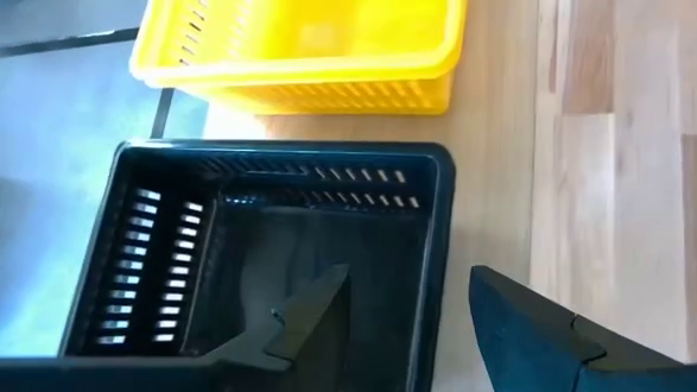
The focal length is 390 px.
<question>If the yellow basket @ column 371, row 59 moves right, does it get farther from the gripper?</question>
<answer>no</answer>
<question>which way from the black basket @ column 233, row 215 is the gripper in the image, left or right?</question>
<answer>right</answer>
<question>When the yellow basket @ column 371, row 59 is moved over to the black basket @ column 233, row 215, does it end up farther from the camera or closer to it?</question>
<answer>farther</answer>
